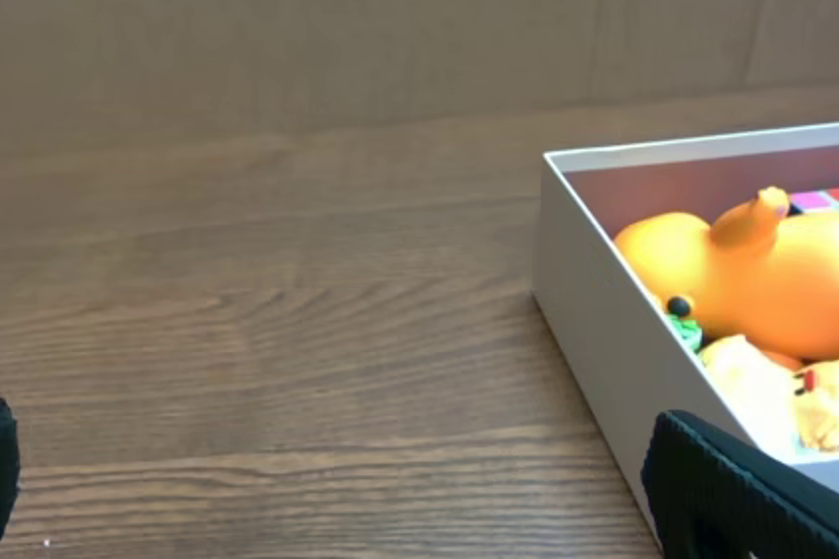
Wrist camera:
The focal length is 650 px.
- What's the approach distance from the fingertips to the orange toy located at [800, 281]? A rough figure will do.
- 6 in.
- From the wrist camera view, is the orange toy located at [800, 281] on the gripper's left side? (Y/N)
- N
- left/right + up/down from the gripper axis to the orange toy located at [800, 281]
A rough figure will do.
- Right by 8 in / down by 3 in.
